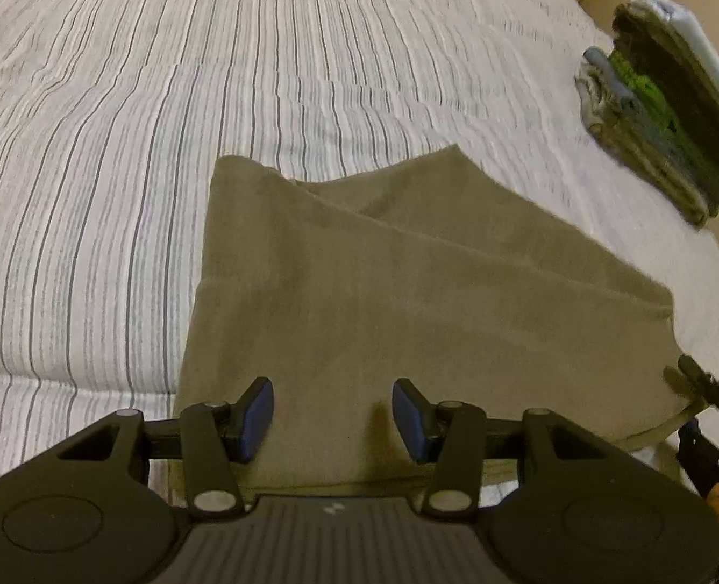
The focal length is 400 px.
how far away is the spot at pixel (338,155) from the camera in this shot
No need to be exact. About 281 mm.
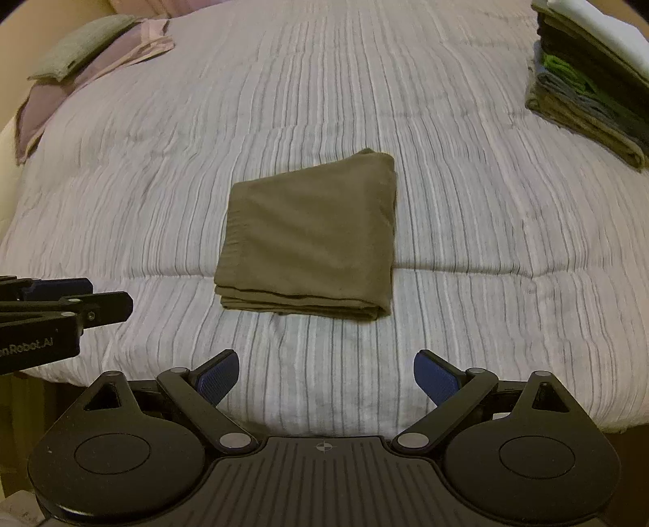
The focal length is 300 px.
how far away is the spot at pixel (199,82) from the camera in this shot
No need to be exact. About 587 mm.
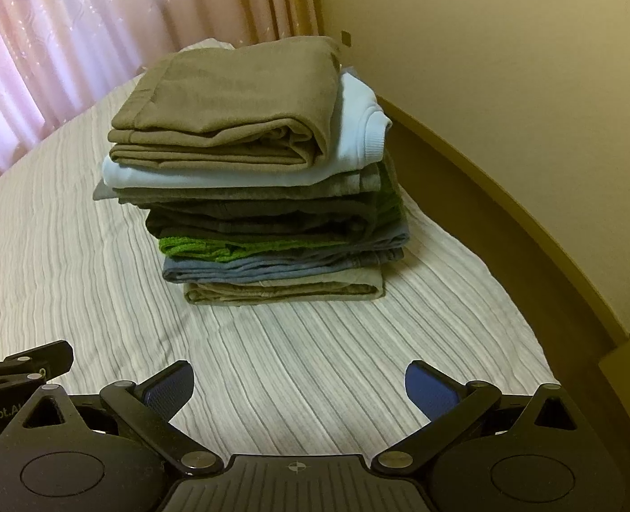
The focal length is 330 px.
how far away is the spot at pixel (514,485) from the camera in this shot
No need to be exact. About 43 mm.
